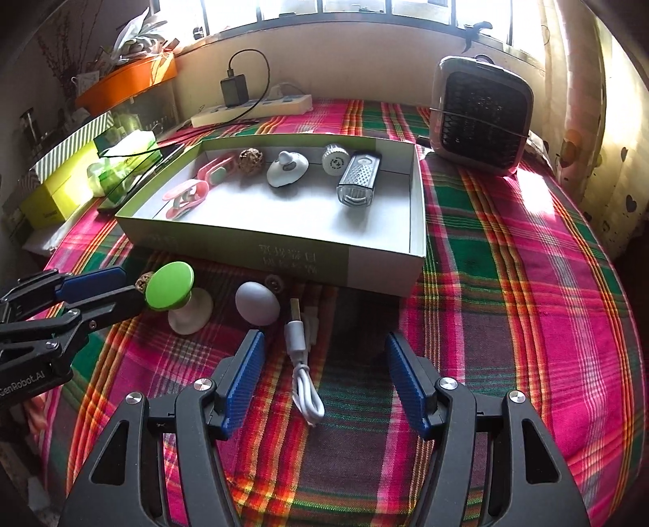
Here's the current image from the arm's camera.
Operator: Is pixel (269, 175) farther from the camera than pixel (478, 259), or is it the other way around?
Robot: Pixel (269, 175).
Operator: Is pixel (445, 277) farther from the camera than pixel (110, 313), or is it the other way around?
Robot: Pixel (445, 277).
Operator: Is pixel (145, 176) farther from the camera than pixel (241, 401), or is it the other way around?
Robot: Pixel (145, 176).
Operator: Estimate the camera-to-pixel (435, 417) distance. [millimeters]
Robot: 62 mm.
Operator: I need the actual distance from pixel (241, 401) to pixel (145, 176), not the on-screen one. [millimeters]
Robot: 333 mm.
